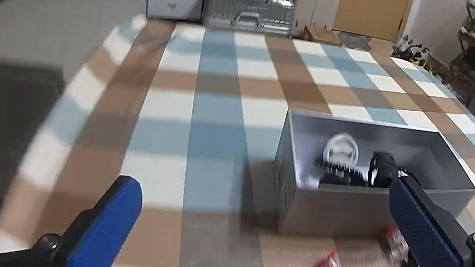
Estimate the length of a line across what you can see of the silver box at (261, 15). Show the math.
True span ~ 47.6 cm
Edge pixels: (204, 5), (293, 21)
Span in the image = sqrt((293 - 204)**2 + (21 - 5)**2) = 90 px
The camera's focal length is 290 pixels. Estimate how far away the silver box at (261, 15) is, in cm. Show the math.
Depth = focal length * true span / span in the image = 290 * 47.6 / 90 = 153.4 cm
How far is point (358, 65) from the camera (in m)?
0.586
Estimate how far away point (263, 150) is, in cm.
31.5
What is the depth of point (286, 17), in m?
1.512
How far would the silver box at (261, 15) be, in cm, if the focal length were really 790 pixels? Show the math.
Depth = focal length * true span / span in the image = 790 * 47.6 / 90 = 417.8 cm
